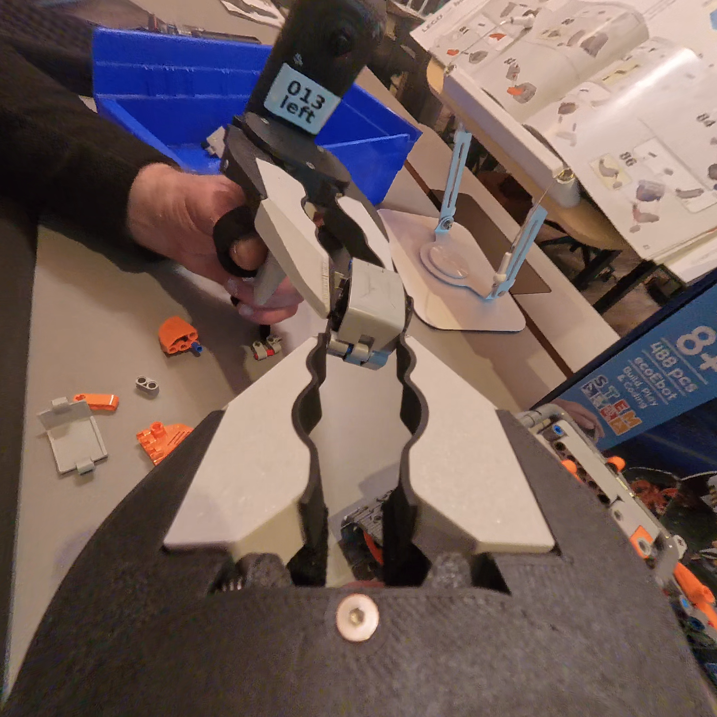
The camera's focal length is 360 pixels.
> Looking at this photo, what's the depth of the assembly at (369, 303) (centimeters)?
14.3
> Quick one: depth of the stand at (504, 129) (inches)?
12.8
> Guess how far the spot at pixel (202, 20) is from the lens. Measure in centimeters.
80.5
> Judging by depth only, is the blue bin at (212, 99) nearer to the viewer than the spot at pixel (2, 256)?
No.
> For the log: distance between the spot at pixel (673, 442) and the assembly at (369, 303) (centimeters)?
26.7
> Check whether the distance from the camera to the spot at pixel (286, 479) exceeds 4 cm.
Yes.
